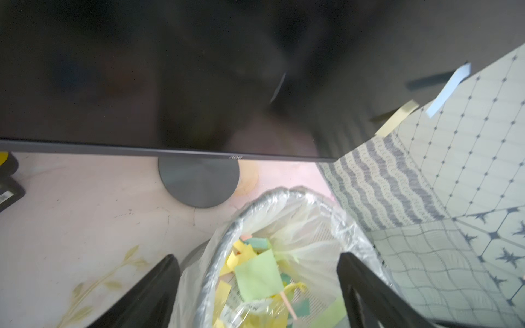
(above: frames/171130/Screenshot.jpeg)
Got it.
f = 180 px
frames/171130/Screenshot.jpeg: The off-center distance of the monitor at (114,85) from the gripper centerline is 11.4 cm to the left.
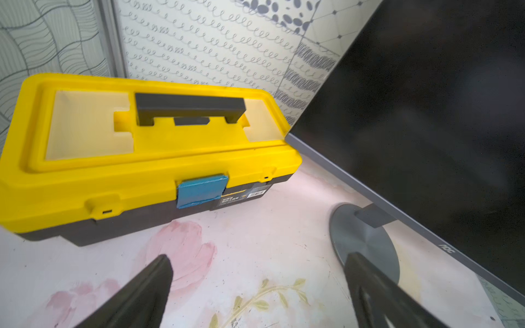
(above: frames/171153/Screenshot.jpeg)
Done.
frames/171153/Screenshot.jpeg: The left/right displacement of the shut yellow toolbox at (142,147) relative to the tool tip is 13.2 cm to the left.
